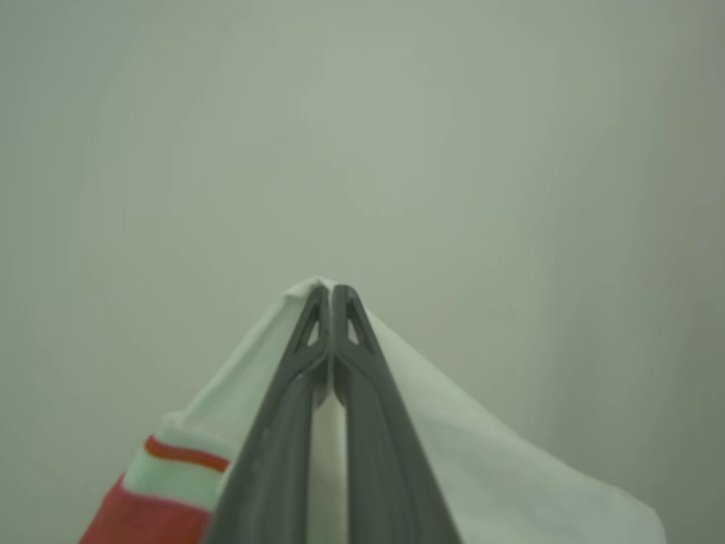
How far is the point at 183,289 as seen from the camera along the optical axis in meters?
0.37

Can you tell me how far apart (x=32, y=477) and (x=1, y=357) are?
0.12 m

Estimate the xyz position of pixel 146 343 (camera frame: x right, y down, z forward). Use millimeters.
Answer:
(-222, 73, 351)

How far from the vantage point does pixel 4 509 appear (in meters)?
0.28

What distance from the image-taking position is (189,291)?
1.224 feet

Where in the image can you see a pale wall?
[325, 135]

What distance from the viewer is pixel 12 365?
0.30 m

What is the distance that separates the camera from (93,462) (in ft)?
1.05

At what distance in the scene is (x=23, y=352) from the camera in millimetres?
303

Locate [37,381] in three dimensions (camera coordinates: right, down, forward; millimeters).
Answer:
(-308, 104, 306)

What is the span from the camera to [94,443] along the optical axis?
1.055 ft

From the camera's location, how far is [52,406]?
0.31 m
